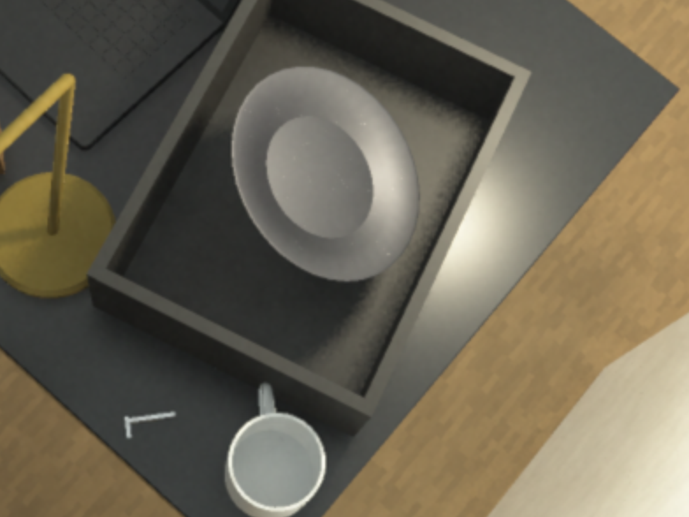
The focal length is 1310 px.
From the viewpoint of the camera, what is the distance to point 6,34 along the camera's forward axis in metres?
1.411

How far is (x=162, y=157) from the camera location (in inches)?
50.39

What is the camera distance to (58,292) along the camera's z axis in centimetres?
133.4

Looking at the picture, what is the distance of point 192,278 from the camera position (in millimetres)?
1370

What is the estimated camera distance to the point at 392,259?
4.285 feet

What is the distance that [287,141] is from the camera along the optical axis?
129.0 centimetres

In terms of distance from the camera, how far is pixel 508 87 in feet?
4.528

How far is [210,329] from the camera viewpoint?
1.237 metres
